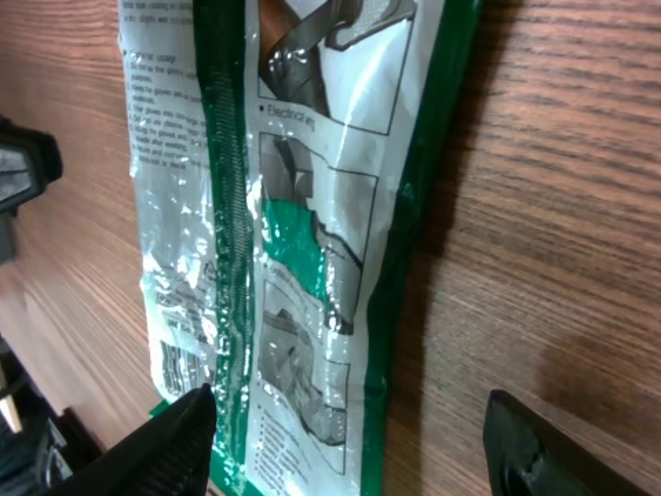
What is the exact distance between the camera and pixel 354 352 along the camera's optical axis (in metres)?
0.11

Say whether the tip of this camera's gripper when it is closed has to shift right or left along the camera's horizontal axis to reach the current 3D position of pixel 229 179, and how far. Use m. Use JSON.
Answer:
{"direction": "left", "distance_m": 0.035}

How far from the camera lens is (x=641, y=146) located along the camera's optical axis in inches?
2.85

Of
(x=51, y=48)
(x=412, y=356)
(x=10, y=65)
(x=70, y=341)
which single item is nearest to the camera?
(x=412, y=356)

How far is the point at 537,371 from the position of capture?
0.10 metres

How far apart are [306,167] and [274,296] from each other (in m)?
0.05

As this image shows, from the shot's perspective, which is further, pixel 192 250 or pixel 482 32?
pixel 192 250

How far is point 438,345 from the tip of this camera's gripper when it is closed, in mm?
32

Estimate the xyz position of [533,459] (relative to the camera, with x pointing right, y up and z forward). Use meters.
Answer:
(0.032, -0.033, 0.069)

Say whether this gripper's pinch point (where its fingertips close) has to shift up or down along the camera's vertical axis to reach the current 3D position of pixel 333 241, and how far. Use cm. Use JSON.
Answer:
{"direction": "up", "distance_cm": 3.6}

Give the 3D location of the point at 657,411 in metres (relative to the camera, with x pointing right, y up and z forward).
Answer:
(0.062, -0.031, 0.082)

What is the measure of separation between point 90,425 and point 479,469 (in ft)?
1.40

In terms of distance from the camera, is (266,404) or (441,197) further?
(266,404)

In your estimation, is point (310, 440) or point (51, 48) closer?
point (310, 440)

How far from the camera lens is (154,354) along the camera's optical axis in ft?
0.67

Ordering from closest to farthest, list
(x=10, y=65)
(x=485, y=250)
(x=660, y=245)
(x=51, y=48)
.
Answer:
1. (x=660, y=245)
2. (x=485, y=250)
3. (x=51, y=48)
4. (x=10, y=65)

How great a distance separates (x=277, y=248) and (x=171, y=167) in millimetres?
56

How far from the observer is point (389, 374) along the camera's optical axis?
0.403 feet

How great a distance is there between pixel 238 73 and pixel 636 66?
93 millimetres

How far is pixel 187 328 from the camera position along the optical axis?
7.12 inches

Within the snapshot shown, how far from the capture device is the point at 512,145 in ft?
0.29

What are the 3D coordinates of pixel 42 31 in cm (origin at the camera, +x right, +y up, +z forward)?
(-15.1, 11.4, 23.8)

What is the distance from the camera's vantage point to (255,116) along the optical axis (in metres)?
0.12

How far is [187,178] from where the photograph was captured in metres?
0.15

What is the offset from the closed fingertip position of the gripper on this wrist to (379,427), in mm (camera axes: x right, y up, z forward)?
(10, -17, 33)

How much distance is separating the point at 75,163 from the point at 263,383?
184 mm

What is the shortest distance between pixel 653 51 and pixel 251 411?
0.517ft
